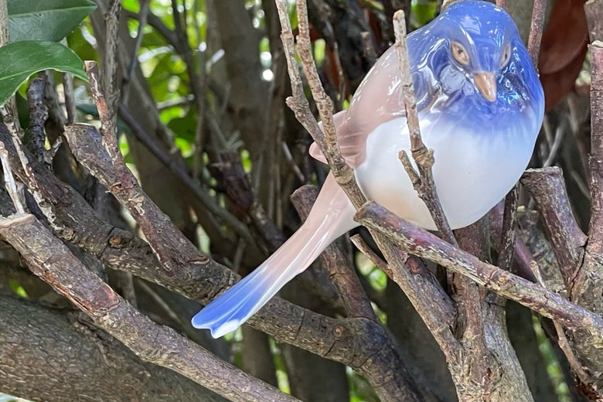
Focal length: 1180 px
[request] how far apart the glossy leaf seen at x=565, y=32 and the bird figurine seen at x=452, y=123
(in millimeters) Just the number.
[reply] 220
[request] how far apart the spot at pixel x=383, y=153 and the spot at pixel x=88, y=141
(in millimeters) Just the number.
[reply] 95
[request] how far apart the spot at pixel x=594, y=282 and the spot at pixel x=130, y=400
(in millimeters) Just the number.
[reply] 187
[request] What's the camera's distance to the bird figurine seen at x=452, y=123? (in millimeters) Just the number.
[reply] 314
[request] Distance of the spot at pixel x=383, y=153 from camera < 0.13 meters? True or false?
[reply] false
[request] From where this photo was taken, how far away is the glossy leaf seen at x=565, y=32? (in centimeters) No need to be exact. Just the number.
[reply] 52
